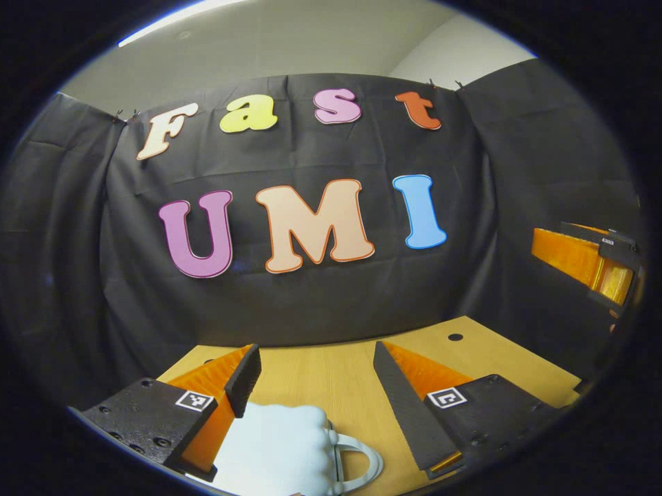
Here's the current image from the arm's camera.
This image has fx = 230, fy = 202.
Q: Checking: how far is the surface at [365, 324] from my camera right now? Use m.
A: about 0.704 m
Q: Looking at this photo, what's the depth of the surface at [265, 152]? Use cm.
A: about 63.3 cm
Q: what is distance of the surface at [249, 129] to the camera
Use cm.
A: about 62.3 cm
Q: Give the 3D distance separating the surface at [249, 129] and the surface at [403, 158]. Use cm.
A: about 54.7 cm
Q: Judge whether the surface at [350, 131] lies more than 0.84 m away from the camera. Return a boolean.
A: false
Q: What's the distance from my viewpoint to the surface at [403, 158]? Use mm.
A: about 687 mm
